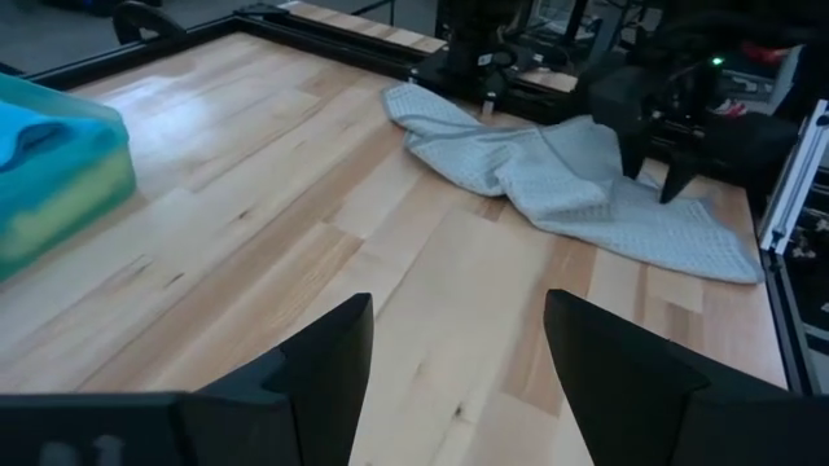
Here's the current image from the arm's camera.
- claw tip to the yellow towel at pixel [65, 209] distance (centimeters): 33.5
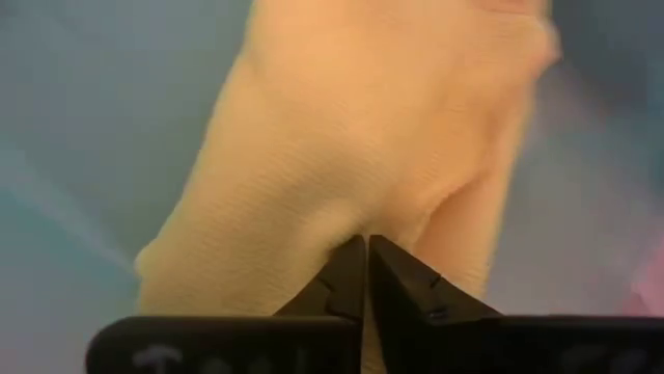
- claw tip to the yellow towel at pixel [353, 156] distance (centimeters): 3.1
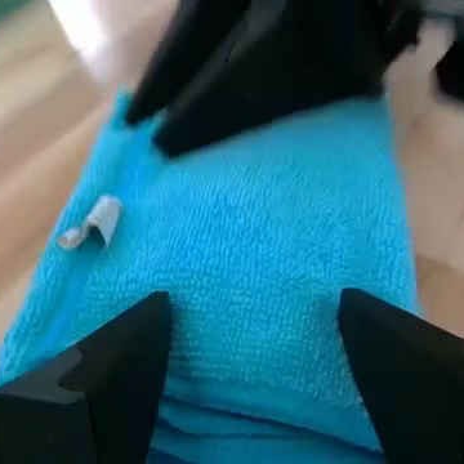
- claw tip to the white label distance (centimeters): 5.6
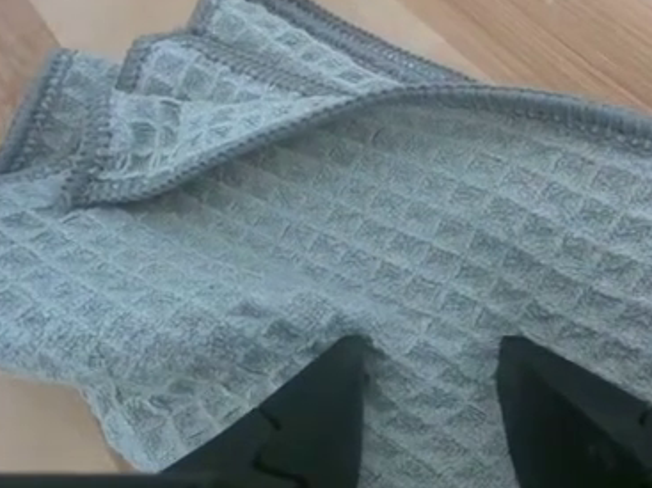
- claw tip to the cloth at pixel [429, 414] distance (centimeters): 1.3
